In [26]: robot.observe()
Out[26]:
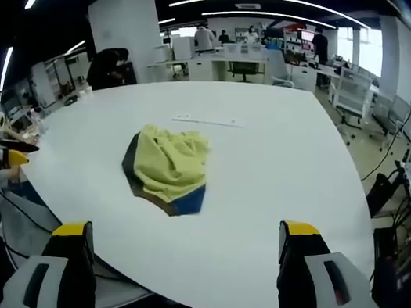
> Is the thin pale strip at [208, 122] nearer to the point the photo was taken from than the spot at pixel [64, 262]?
Nope.
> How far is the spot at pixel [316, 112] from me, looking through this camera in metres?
0.690 metres, roughly.
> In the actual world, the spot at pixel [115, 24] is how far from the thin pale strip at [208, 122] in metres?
My estimate is 3.169 metres.
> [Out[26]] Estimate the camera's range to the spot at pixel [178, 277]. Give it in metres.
Its depth is about 0.233 metres.
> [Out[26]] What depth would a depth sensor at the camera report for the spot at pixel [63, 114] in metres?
1.039 metres from the camera.
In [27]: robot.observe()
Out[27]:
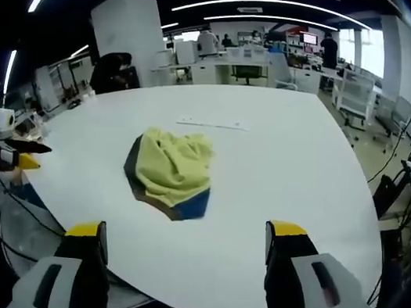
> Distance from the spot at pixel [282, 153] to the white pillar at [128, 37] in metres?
roughly 3.228 metres
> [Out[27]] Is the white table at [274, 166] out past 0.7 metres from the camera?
Nope.
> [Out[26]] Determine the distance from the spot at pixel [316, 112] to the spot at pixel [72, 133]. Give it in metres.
Straight line: 1.324 metres.
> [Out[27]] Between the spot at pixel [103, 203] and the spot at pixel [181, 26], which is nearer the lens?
Going with the spot at pixel [103, 203].
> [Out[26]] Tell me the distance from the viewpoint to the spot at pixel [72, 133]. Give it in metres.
Depth: 0.712 metres.
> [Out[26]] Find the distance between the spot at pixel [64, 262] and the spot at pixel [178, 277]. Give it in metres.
I get 0.252 metres.
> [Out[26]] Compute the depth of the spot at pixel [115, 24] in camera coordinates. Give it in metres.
Somewhere near 2.055 metres.
